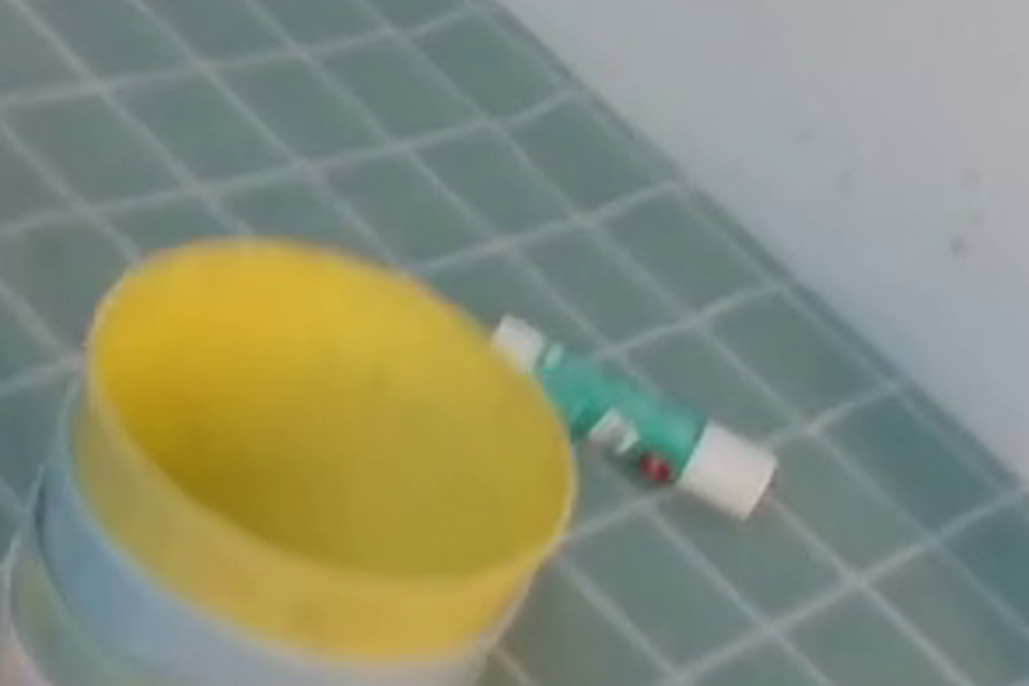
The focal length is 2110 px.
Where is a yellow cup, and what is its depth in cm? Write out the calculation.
Pixel: (306, 439)
Edges: (88, 366), (558, 537)
Span in pixels = √((558 − 88)² + (537 − 366)²) = 500 px
Real span ≈ 7.5 cm
Distance = focal length × real span / span in pixels = 2110 × 7.5 / 500 = 31.6 cm
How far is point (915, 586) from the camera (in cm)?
56.6
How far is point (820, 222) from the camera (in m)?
0.636
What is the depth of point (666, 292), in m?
0.621
